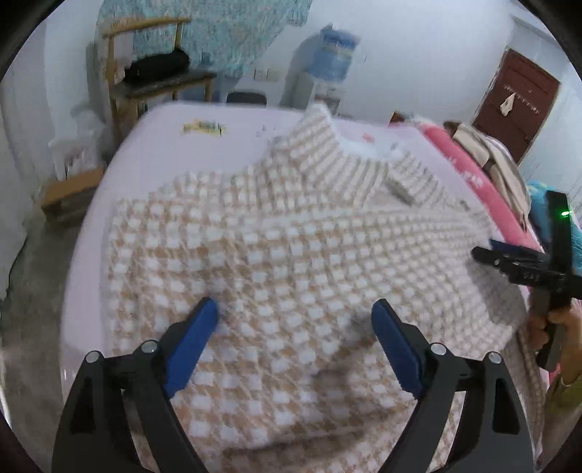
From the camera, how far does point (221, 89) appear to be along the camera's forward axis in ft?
3.68

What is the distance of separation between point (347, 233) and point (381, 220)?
0.126 ft

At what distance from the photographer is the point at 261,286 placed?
0.365 ft

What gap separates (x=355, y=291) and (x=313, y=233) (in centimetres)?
4.3

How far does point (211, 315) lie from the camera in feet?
0.32

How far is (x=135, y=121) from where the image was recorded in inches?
21.80

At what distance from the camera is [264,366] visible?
0.301ft

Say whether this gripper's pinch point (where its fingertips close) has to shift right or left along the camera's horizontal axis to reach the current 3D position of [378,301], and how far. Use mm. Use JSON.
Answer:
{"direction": "right", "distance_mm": 43}

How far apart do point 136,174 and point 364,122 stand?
1.284ft

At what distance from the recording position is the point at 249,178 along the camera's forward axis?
17.9cm

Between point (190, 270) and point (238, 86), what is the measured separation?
152.9 cm

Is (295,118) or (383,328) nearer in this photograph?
(383,328)

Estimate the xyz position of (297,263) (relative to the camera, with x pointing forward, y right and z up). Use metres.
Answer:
(0.122, 0.004, -0.010)

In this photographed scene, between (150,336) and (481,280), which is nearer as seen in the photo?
(150,336)

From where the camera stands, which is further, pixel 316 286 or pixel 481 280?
pixel 481 280

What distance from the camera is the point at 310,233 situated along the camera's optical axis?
5.34 inches

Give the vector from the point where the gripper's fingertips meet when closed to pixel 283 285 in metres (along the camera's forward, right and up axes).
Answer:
(-0.017, -0.004, 0.015)

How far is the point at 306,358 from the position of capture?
0.09 metres

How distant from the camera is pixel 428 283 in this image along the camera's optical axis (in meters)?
0.13

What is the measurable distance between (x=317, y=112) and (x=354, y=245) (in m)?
0.16

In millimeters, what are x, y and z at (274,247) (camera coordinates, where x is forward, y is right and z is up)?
(122, -9, -1)

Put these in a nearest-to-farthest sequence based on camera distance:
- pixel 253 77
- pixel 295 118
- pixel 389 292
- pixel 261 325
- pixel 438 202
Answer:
pixel 261 325
pixel 389 292
pixel 438 202
pixel 295 118
pixel 253 77

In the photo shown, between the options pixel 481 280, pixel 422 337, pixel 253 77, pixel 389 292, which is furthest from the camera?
pixel 253 77

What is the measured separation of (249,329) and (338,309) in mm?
46

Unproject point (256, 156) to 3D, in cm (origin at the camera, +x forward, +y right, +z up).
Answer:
(22.6, -3.7, 9.6)

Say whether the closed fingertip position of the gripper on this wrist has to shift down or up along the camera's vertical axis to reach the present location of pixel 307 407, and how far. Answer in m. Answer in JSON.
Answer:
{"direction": "down", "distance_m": 0.038}

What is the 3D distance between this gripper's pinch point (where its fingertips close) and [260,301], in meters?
0.03
